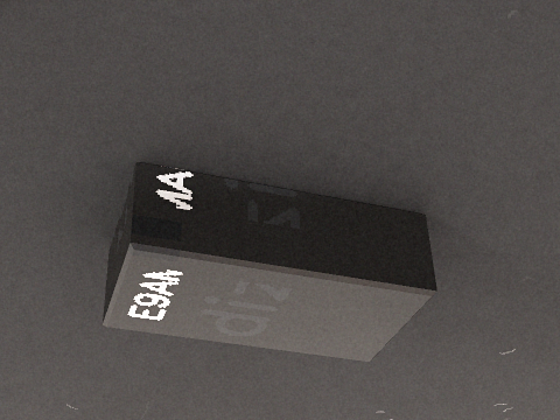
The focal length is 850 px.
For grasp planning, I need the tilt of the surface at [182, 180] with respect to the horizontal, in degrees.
around 90°
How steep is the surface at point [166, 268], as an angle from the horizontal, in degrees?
around 0°
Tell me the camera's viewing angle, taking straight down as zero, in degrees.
around 54°
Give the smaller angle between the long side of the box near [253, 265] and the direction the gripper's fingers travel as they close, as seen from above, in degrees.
around 17°
